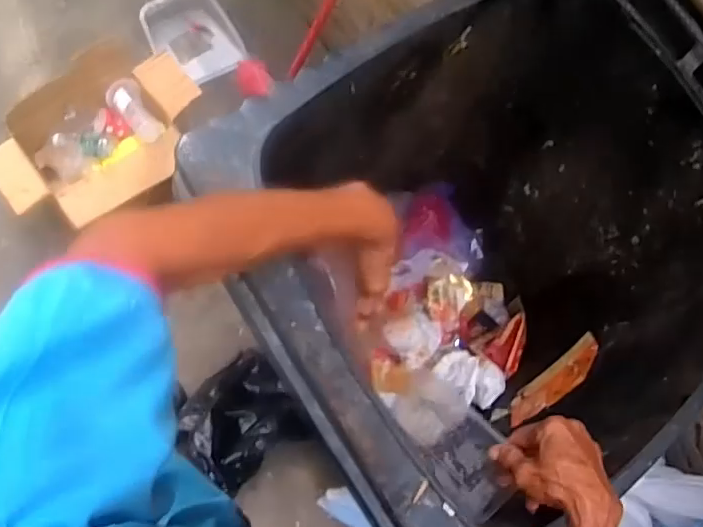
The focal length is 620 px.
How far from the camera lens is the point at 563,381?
0.999m

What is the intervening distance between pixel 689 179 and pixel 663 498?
0.488 m

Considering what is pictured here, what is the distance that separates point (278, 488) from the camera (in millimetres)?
1369

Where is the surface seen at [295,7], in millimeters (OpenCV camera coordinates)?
(-139, -705, 1603)

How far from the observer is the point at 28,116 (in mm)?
1255

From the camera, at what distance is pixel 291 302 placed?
56.1 centimetres

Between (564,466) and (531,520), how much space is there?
117mm

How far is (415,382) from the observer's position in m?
1.143

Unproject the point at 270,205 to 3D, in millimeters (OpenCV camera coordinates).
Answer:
(-61, -44, 463)

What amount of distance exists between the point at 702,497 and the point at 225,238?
89.5 centimetres

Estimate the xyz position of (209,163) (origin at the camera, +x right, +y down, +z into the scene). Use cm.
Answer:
(-14.0, -9.9, 59.0)

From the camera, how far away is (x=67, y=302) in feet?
0.885

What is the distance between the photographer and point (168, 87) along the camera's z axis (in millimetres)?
1326

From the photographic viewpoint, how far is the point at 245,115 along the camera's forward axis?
1.997 ft

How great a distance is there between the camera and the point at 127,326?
295mm
